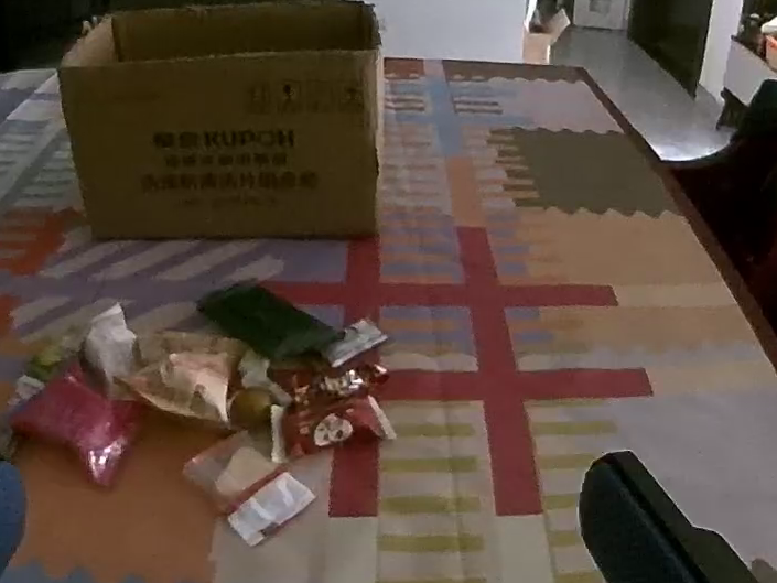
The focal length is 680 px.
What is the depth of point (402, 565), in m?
0.299
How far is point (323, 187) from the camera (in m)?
0.497
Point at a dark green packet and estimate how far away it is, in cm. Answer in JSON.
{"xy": [247, 309], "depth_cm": 43.9}
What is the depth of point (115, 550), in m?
0.310
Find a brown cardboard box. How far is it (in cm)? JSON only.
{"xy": [204, 119], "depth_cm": 46.6}
